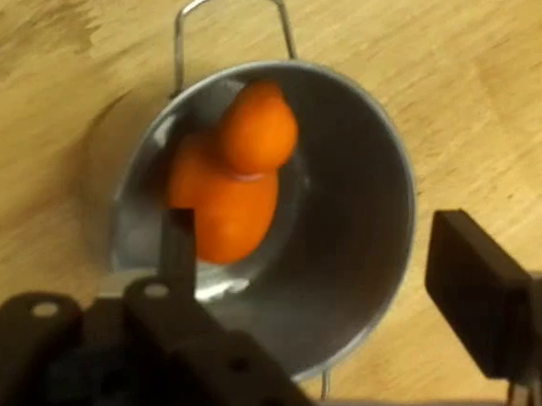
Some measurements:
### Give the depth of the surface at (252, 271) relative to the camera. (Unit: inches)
Estimated at 10.3 in.

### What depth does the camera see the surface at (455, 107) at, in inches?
Estimated at 11.5 in.

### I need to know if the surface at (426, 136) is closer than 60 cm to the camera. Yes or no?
Yes

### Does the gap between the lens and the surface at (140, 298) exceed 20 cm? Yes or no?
No

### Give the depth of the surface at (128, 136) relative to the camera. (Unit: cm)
The camera is 21.0 cm from the surface at (128, 136).

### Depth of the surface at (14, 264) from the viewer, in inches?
I'd estimate 9.4 in.

